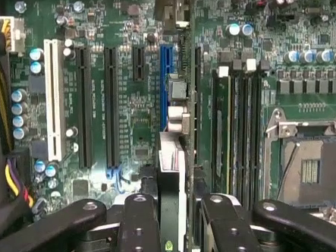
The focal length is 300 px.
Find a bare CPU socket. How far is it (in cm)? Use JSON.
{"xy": [312, 168], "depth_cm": 23.7}
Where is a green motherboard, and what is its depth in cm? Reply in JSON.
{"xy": [125, 130], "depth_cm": 22.6}
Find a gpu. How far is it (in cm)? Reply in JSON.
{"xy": [172, 187], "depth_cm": 12.6}
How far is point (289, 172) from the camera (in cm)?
23.6
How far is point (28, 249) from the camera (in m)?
0.078
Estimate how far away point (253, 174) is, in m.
0.234
